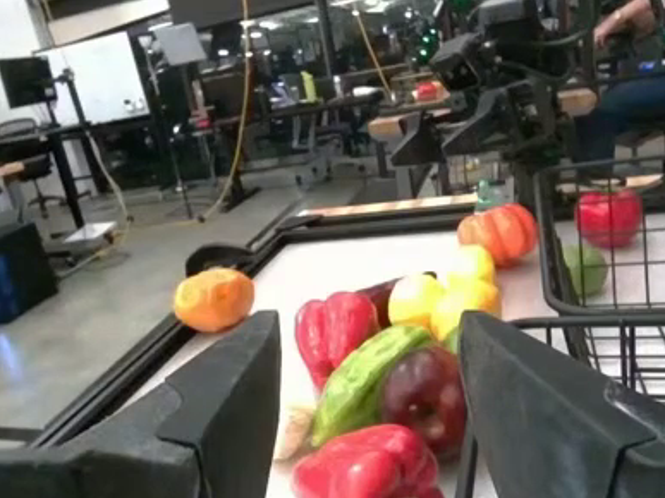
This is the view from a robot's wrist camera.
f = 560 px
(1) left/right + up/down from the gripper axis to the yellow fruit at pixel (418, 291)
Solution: 77 mm right, 154 mm down
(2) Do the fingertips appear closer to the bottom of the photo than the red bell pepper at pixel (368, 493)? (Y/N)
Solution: N
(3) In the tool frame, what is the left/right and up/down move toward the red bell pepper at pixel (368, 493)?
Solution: 13 mm right, 143 mm down
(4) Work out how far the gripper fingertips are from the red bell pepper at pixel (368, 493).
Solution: Roughly 179 mm
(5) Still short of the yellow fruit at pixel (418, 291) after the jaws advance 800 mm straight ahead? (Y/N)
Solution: N
